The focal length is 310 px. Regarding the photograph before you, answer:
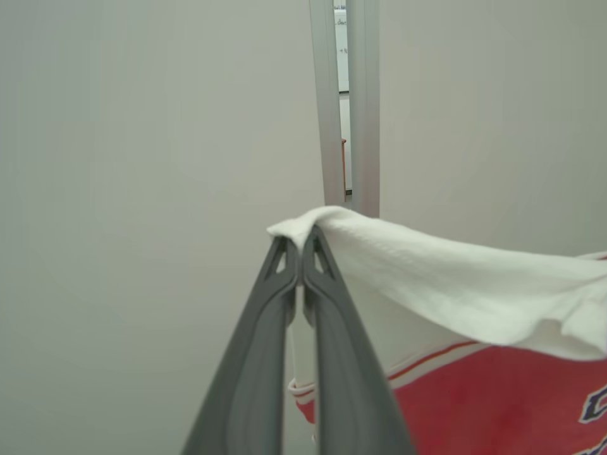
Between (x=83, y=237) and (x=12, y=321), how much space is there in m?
0.16

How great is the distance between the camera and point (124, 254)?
0.39m

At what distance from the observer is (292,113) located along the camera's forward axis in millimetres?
383

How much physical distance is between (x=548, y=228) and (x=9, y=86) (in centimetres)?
78.1

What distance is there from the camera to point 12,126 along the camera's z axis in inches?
12.37

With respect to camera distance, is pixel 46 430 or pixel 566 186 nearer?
pixel 46 430

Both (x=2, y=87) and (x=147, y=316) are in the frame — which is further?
(x=147, y=316)

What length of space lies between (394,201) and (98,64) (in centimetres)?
40.6

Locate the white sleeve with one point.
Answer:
[453, 284]

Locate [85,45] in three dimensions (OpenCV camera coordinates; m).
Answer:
(-0.236, -0.197, 0.309)

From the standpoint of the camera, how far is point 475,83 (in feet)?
1.39

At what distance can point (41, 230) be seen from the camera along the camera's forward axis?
1.163 ft

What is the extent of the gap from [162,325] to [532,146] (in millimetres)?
608

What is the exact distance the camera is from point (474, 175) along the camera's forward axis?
1.528 feet

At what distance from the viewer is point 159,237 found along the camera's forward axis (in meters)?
0.39

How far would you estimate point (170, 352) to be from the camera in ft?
1.47

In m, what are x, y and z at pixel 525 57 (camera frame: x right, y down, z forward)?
(0.312, -0.240, 0.429)

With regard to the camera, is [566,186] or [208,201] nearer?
[208,201]
